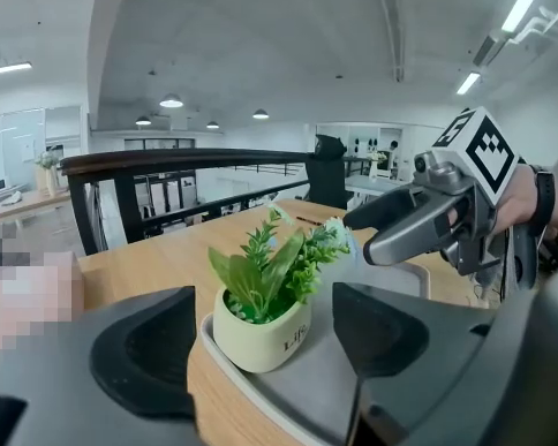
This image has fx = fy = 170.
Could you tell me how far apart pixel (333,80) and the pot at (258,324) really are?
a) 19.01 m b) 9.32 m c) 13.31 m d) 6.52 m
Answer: d
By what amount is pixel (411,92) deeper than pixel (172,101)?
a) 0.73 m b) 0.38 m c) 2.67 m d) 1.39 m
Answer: a
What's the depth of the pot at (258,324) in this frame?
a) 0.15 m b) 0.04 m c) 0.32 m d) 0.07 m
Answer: a
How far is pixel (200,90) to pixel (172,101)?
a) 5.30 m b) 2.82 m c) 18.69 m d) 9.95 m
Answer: b
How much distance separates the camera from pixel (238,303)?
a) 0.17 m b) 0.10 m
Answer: a
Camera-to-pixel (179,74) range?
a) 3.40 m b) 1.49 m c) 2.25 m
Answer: a
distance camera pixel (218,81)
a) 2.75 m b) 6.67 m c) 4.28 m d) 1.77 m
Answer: c
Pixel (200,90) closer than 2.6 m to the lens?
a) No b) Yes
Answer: a
